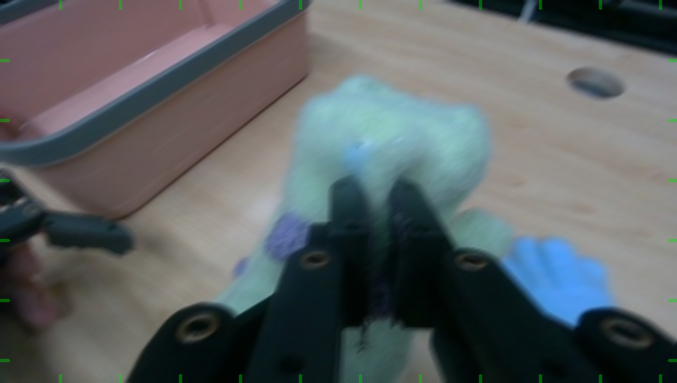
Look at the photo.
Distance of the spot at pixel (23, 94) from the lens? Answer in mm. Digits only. 314
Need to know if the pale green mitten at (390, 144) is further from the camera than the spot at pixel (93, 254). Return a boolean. false
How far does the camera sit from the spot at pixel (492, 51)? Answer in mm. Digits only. 381
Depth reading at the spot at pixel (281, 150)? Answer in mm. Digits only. 299
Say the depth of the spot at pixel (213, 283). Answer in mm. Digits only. 228
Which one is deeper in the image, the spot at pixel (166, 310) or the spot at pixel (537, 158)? spot at pixel (537, 158)
